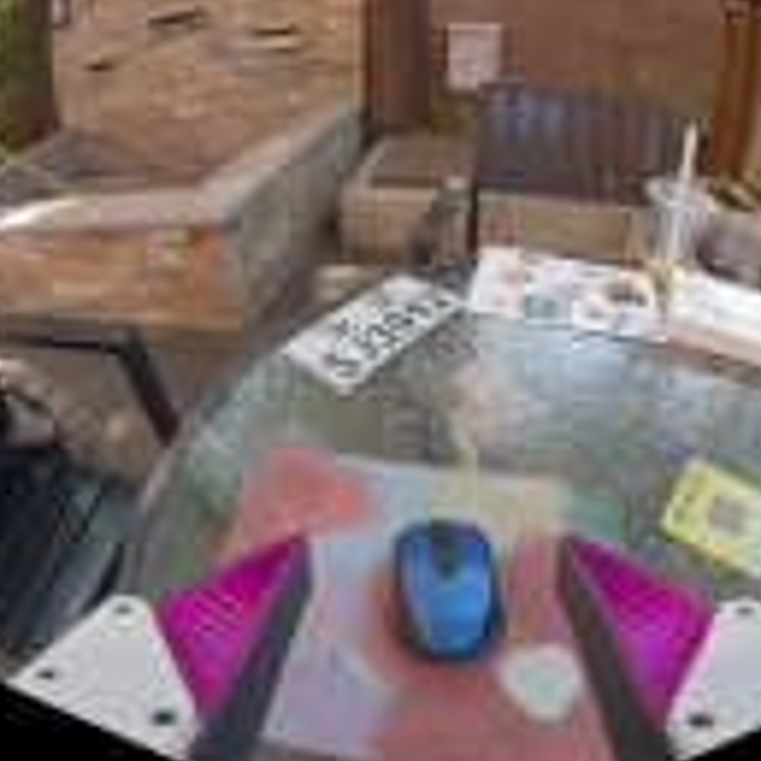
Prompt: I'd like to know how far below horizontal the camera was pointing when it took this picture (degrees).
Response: 41 degrees

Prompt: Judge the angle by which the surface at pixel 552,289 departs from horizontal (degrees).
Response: 2 degrees

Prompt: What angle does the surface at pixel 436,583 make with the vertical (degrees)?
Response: 83 degrees

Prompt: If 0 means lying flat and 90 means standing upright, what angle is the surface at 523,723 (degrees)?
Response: 1 degree

